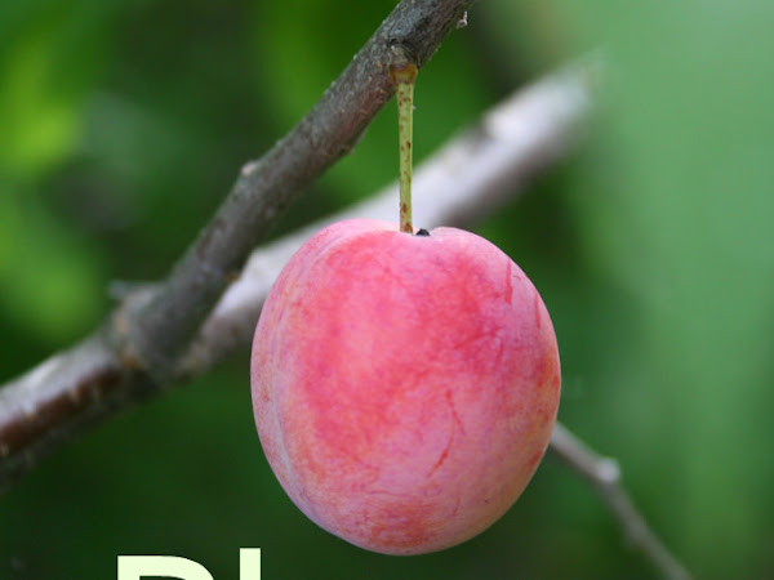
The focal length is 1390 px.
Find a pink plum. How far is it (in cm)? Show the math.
Location: (403, 384)
Edges: (382, 222), (423, 552)
Size in the image = √((423 - 382)² + (552 - 222)²) = 333 px
Physical size ≈ 3.2 cm
Distance = focal length · physical size / size in the image = 1390 · 3.2 / 333 = 13.4 cm
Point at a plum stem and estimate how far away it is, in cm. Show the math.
Location: (404, 128)
Edges: (403, 47), (408, 232)
Size in the image = √((408 - 403)² + (232 - 47)²) = 185 px
Physical size ≈ 1.8 cm
Distance = focal length · physical size / size in the image = 1390 · 1.8 / 185 = 13.5 cm
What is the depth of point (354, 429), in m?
0.131
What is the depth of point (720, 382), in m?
0.098
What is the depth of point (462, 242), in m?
0.137
